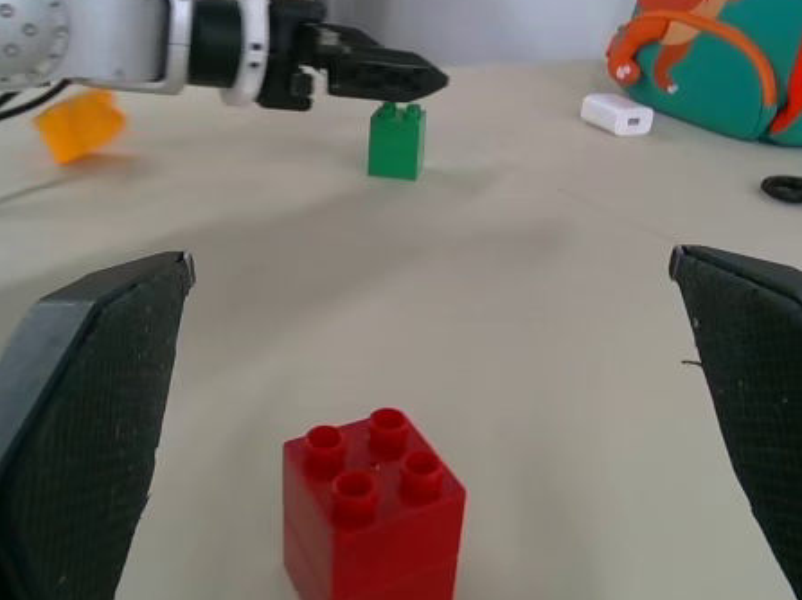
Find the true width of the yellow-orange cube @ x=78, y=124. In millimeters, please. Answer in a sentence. From the image, the width of the yellow-orange cube @ x=78, y=124 is estimated at 48 mm.
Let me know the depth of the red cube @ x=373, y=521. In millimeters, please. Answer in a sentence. In this image, the depth of the red cube @ x=373, y=521 is roughly 145 mm.
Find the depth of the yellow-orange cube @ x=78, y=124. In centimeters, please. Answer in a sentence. In camera coordinates, the yellow-orange cube @ x=78, y=124 has a depth of 42.2 cm.
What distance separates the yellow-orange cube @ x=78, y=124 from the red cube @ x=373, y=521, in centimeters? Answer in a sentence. The 3D distance between the yellow-orange cube @ x=78, y=124 and the red cube @ x=373, y=521 comes to 35.6 cm.
